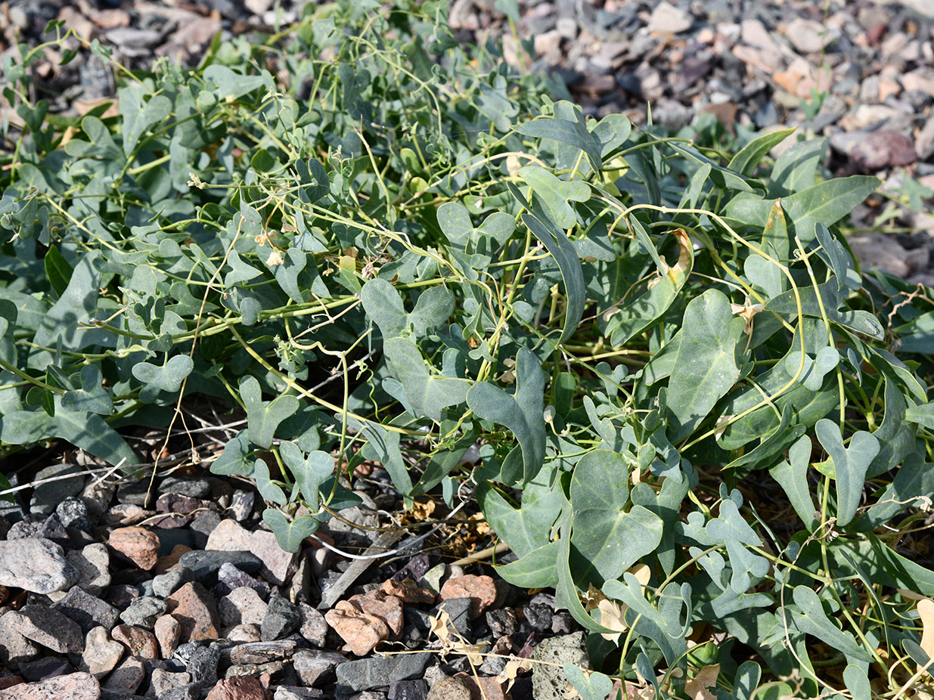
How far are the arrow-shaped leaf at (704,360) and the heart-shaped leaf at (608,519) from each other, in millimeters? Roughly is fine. 75 mm
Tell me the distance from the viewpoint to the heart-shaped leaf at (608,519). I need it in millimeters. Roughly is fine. 503 mm
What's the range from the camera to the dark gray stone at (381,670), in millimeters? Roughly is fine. 522 mm
